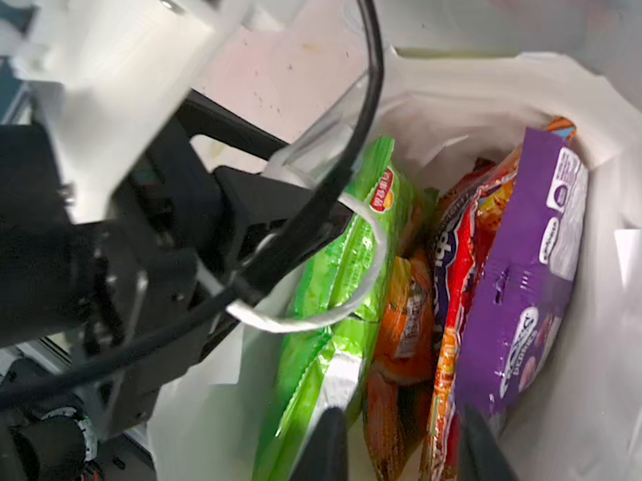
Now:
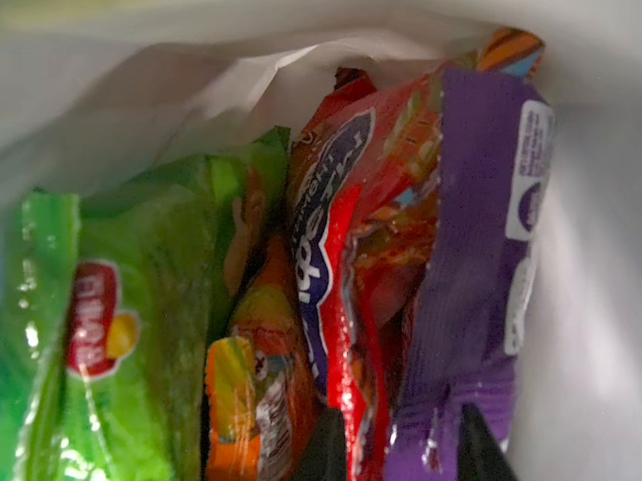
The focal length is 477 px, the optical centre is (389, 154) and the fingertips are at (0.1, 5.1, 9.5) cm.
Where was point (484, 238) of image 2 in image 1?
[535, 202]
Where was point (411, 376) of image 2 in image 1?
[493, 252]
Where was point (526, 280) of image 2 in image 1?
[557, 229]
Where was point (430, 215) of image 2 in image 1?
[511, 189]
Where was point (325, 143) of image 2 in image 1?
[461, 192]
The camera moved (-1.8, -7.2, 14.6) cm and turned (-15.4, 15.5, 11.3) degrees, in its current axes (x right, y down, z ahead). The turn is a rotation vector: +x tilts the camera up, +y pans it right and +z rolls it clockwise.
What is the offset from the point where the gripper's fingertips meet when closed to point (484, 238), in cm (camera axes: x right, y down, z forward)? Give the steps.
Same point in image 1: (535, 202)
Lens distortion: small
Without the rotation = (535, 202) rotated by (15.4, -15.5, -11.3) degrees = (397, 57)
Disparity in y = 57 - 238 = -181 px
Pixels from centre = 57 - 154 = -97 px
Depth = (focal length · move down - pixels from centre · move ahead) / disparity = (477 · (-7.2) - (-97) · 14.6) / (-181) = (-3434.4 - (-1416.2)) / (-181) = -2018.2 / (-181) = 11.2 cm
Right of the camera ≈ 2.2 cm
Down from the camera ≈ 1.8 cm
Offset = (right, down, depth) - fingertips = (2.2, 1.8, 11.2) - (0.1, 5.1, 9.5) = (2.1, -3.3, 1.7) cm
Would closing now pinch that exact spot? no
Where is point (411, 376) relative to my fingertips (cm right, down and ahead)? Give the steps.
Same point in image 1: (493, 252)
Lens distortion: small
Without the rotation = (493, 252) rotated by (15.4, -15.5, -11.3) degrees = (366, 113)
Disparity in y = 113 - 376 = -263 px
Pixels from centre = 113 - 154 = -41 px
Depth = (focal length · move down - pixels from centre · move ahead) / disparity = (477 · (-7.2) - (-41) · 14.6) / (-263) = (-3434.4 - (-598.6)) / (-263) = -2835.8 / (-263) = 10.8 cm
Right of the camera ≈ 0.5 cm
Down from the camera ≈ 4.7 cm
Offset = (right, down, depth) - fingertips = (0.5, 4.7, 10.8) - (0.1, 5.1, 9.5) = (0.4, -0.4, 1.3) cm
Would closing now pinch that exact spot? maybe
